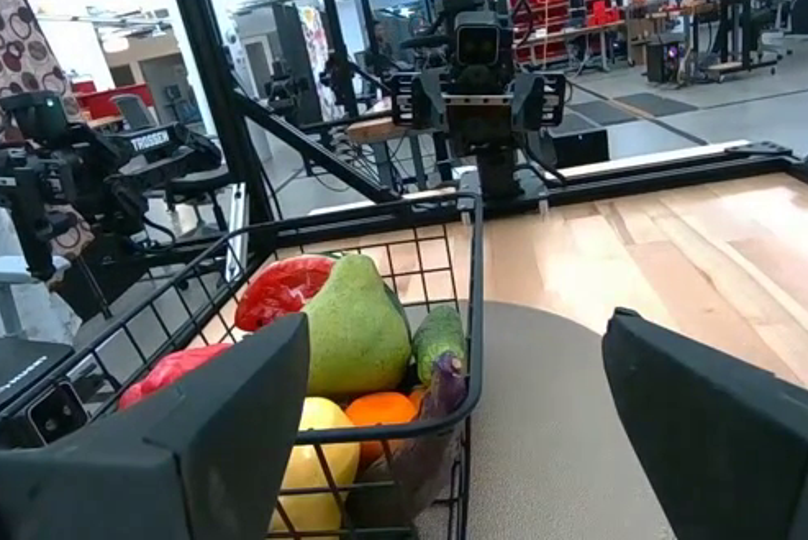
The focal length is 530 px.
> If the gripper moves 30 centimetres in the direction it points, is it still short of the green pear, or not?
No.
